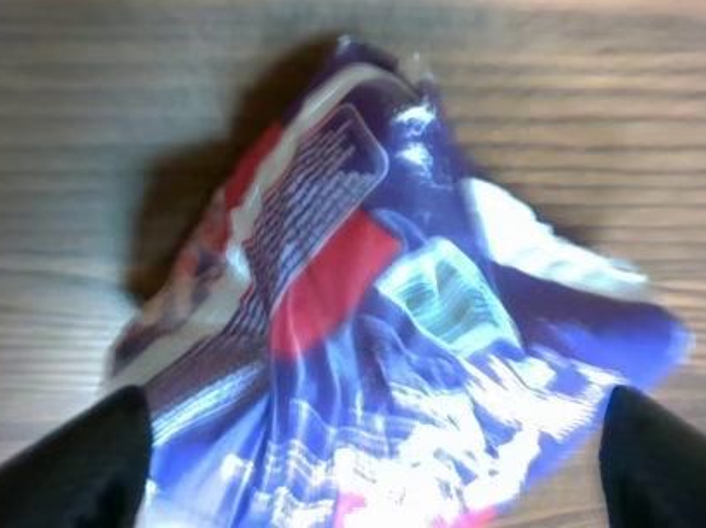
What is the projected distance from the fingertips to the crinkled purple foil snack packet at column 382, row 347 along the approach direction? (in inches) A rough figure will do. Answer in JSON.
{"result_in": 1}

